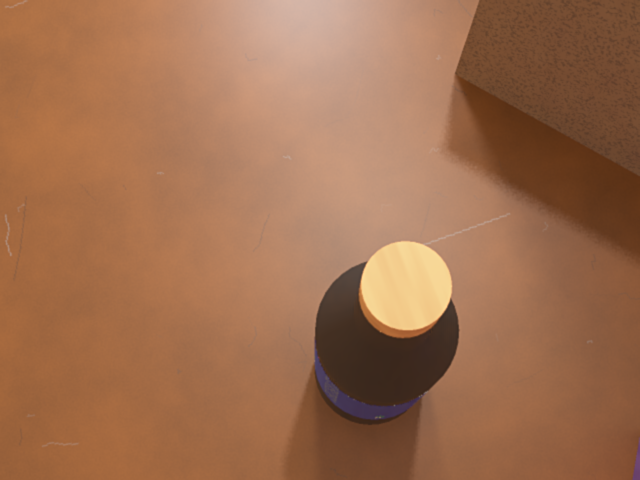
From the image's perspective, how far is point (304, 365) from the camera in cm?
58.0

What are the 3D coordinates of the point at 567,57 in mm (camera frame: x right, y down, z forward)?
(123, -91, 532)

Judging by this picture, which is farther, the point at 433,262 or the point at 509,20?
the point at 509,20

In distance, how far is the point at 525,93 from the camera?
0.59 meters

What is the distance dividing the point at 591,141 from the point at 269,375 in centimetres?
22.2

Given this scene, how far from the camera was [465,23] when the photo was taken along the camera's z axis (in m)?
0.63

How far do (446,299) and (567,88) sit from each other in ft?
0.81

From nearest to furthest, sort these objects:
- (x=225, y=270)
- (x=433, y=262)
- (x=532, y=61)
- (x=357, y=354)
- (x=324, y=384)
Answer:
(x=433, y=262) → (x=357, y=354) → (x=324, y=384) → (x=532, y=61) → (x=225, y=270)

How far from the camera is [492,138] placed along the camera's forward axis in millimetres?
611

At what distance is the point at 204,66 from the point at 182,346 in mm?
163

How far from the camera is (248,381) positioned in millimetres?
577

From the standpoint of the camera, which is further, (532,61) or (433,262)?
(532,61)

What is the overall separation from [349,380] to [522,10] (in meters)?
0.20

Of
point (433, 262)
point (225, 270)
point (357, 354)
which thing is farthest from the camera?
point (225, 270)

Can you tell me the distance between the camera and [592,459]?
0.57 m

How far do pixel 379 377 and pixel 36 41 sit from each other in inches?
12.77

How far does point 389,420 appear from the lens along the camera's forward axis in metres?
0.56

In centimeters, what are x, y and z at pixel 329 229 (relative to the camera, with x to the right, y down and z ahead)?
(0.5, -0.6, 59.8)

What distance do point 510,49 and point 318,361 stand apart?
0.20m

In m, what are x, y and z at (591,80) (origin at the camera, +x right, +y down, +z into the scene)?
(0.137, -0.080, 0.539)

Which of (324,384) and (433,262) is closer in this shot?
(433,262)

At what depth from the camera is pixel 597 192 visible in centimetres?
60.4

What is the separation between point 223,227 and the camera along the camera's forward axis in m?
0.60
